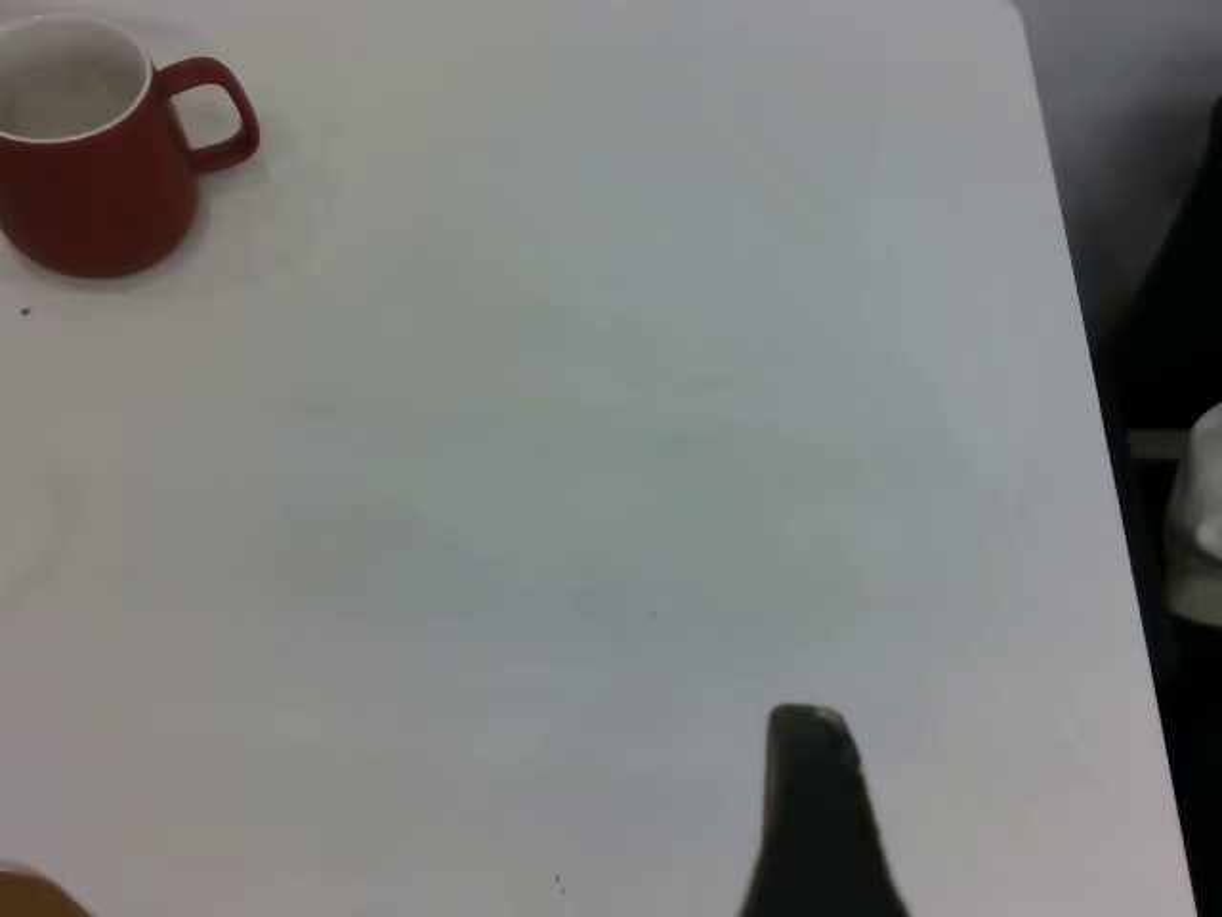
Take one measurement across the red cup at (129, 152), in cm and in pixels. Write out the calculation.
Physical size ≈ 10.4 cm
Opposite edges: (129, 37), (129, 272)
Size in pixels = 272 − 37 = 235 px
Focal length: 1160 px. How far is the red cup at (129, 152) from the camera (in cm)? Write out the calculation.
Distance from the camera = focal length × physical size / size in pixels = 1160 × 10.4 / 235 = 51.3 cm
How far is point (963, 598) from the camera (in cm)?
50.9
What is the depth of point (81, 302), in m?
0.547
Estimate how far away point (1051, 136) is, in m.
0.861
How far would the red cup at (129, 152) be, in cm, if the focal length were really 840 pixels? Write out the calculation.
Distance from the camera = focal length × physical size / size in pixels = 840 × 10.4 / 235 = 37.2 cm
